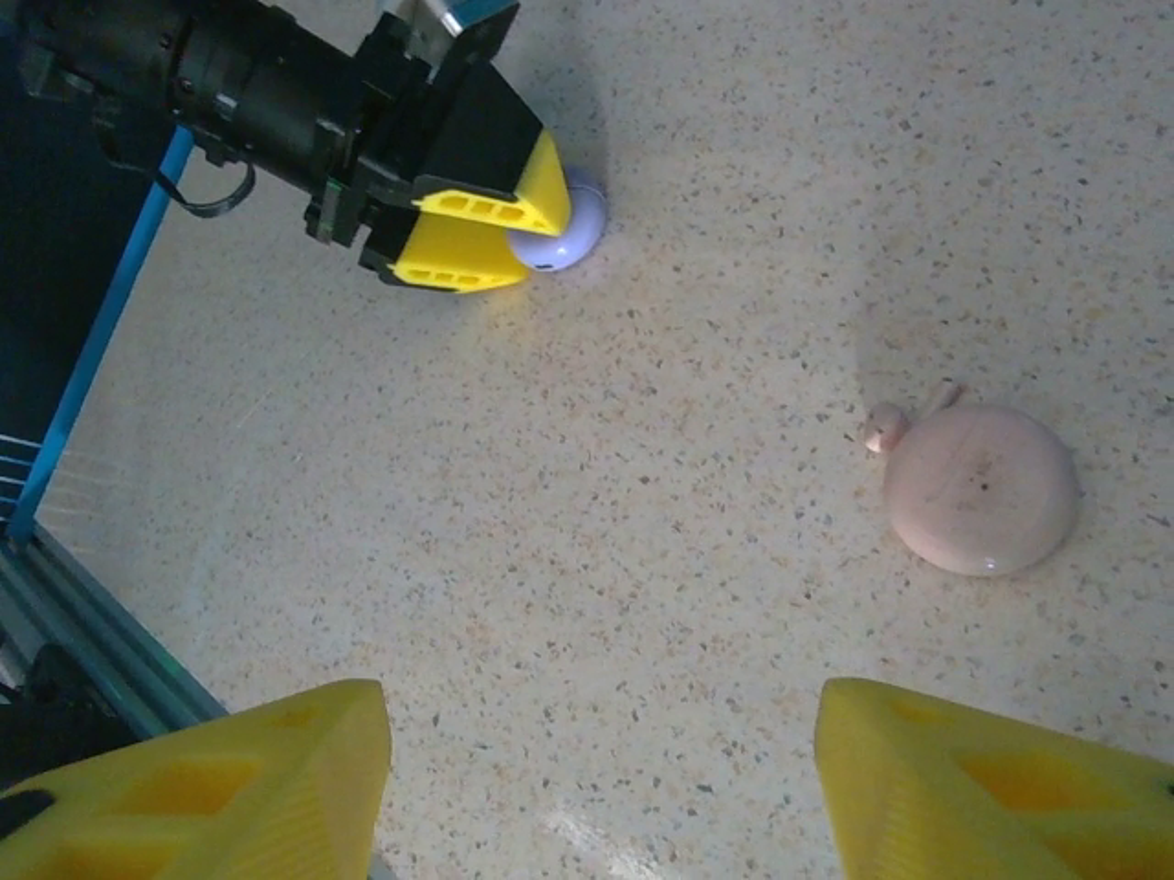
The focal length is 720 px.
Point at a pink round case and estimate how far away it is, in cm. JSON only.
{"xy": [982, 490], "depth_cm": 19.5}
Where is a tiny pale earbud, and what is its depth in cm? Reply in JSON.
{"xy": [881, 435], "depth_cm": 22.3}
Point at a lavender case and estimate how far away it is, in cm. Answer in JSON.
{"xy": [576, 235], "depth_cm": 31.7}
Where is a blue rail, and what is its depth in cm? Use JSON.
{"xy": [92, 349], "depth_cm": 66.9}
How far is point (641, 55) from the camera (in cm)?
34.7
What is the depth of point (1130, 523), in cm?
19.2
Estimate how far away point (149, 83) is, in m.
0.26
